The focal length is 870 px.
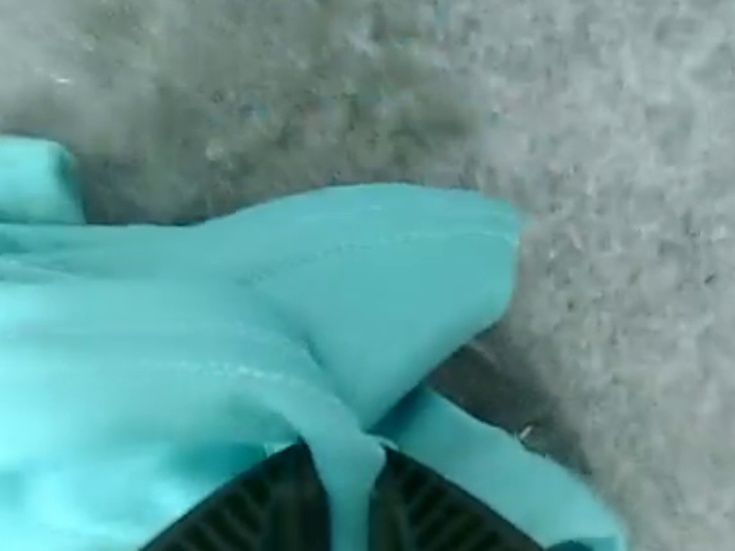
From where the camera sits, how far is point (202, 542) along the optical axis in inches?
4.18

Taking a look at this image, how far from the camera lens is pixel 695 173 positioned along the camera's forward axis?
0.171 m

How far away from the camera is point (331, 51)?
177 mm

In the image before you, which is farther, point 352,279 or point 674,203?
point 674,203

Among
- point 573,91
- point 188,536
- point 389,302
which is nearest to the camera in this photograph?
point 188,536

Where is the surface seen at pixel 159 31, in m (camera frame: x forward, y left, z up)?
(0.180, 0.042, 0.049)

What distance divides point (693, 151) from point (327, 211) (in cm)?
7.3

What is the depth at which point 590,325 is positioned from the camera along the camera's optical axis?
17.7 cm

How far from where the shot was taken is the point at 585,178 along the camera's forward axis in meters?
0.174

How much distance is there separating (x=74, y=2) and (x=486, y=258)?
0.325 ft

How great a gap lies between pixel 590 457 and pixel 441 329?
53 millimetres

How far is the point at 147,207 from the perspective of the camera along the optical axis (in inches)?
7.27

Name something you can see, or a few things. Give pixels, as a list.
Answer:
- teal shirt [142, 389]

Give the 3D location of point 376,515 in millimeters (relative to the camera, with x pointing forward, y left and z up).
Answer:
(119, -1, -33)

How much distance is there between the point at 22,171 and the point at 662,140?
4.81 inches

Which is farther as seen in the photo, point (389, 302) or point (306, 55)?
point (306, 55)

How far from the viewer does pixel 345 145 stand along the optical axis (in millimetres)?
179

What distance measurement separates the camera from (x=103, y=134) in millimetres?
184
